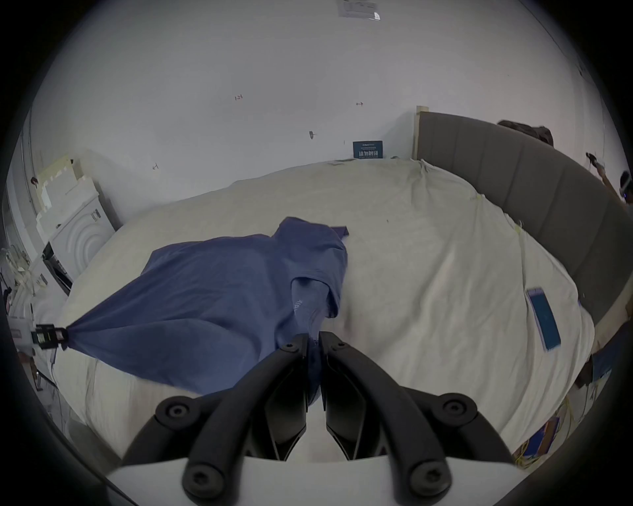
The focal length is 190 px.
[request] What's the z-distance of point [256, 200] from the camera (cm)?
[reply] 65.0 centimeters
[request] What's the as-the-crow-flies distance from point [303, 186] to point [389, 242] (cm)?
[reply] 43.2 centimeters
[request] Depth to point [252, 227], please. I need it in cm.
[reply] 50.6 centimeters
